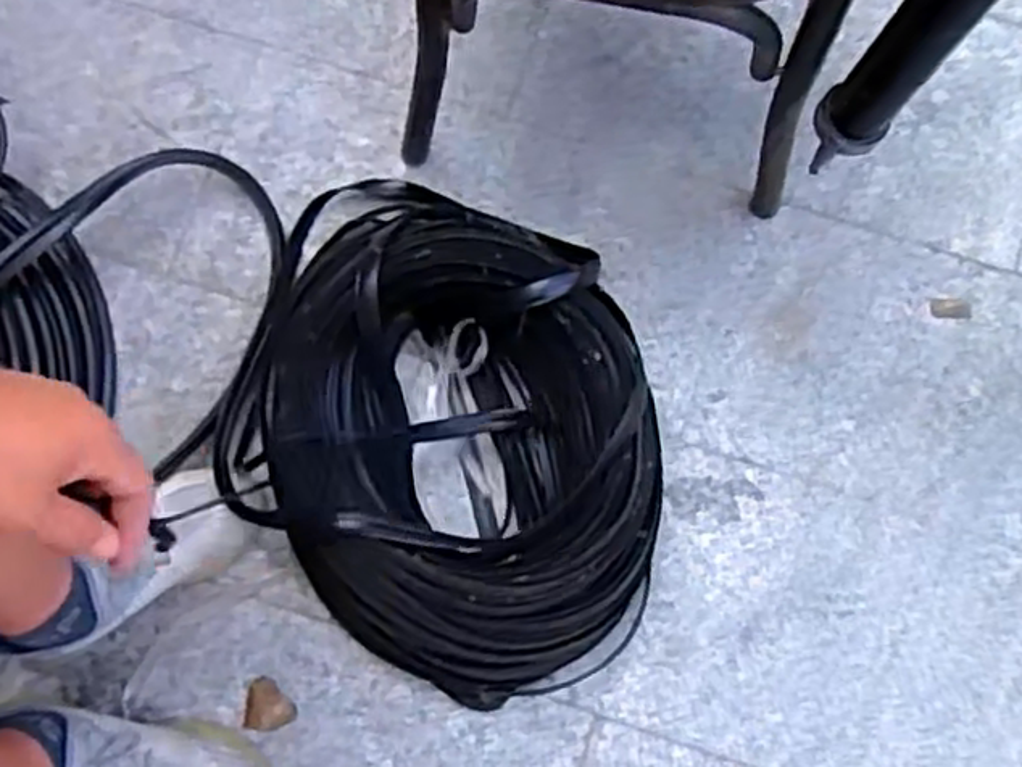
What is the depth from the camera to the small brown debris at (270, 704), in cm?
107.7
